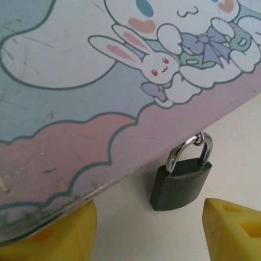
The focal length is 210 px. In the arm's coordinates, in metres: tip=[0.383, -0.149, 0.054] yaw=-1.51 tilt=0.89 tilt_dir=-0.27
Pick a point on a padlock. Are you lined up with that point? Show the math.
Padlock: at (181, 184)
Spot straight below the gripper: (127, 209)
Error right in the picture ≈ 0.022 m
Error up in the picture ≈ 0.013 m
Picture right, in the arm's axes = (cos(yaw), sin(yaw)) = (cos(-1.51), sin(-1.51)) = (0.061, -0.998)
Picture up, in the arm's axes = (-sin(yaw), cos(yaw)) = (0.998, 0.061)
Move = error right * picture right + error up * picture up = 0.022 * (0.061, -0.998) + 0.013 * (0.998, 0.061) = (0.014, -0.021) m
Target = tip + move = (0.383, -0.149) + (0.014, -0.021) = (0.397, -0.170) m
Distance to move = sqrt(0.014^2 + (-0.021)^2) = 0.025 m
Lined up (within 0.02 m)? 0.025 >= 0.02, so no
